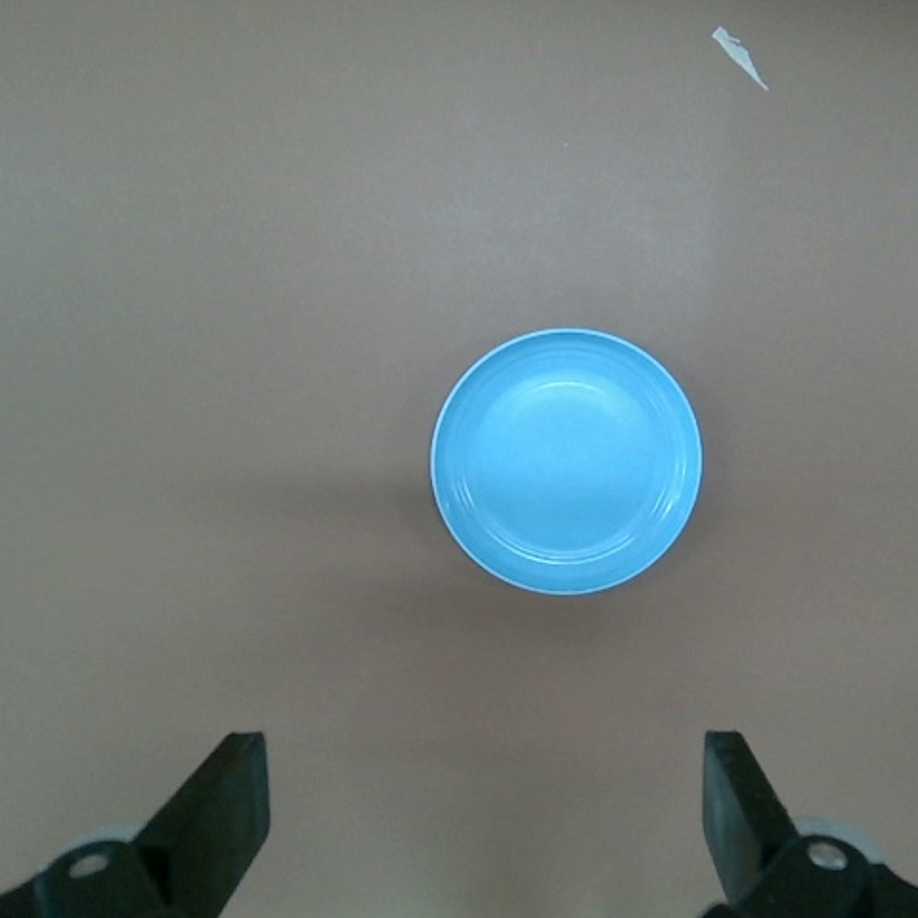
the blue plate, width
[centimetres] Tell me briefly.
I'd estimate 19.9 centimeters.
Checking: how far is the blue plate from my camera right now? [centimetres] Tell me briefly.
Somewhere near 55.9 centimeters.
